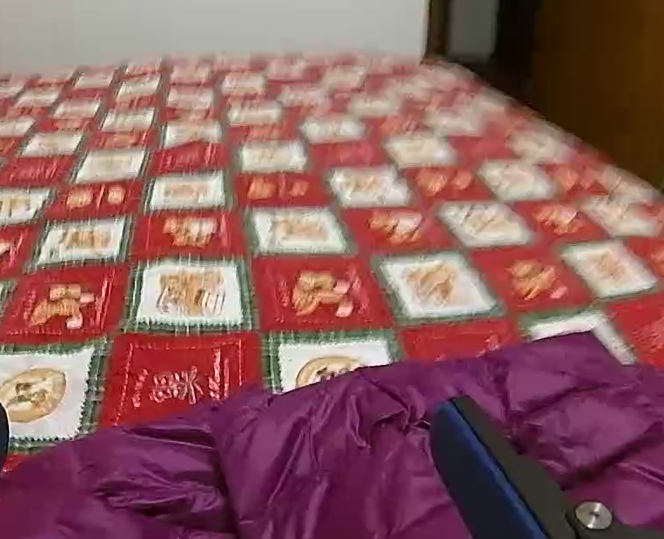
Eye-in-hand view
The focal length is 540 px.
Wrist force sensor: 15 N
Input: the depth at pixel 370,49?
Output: 210.5 cm.
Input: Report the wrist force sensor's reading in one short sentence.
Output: The wrist force sensor reads 15 N.
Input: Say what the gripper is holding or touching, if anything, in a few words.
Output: Possibly touching the purple padded fabric
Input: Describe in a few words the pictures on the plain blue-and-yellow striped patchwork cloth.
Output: It's red and white checked, with teddy-bear-like pictures
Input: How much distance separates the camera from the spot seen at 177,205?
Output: 51.4 cm.
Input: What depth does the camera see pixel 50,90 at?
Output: 89.8 cm.
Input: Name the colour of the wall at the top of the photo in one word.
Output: White
